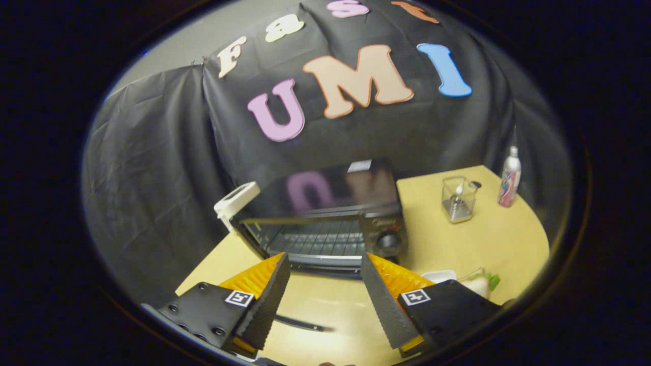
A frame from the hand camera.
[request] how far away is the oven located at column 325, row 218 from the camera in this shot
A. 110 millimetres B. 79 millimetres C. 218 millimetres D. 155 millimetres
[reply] C.
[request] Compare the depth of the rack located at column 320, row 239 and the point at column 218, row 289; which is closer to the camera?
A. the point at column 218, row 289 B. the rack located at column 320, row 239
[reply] A.
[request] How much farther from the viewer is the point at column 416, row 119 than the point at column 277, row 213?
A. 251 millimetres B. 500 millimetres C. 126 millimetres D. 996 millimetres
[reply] A.
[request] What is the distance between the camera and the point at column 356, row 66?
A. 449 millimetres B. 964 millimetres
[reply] A.
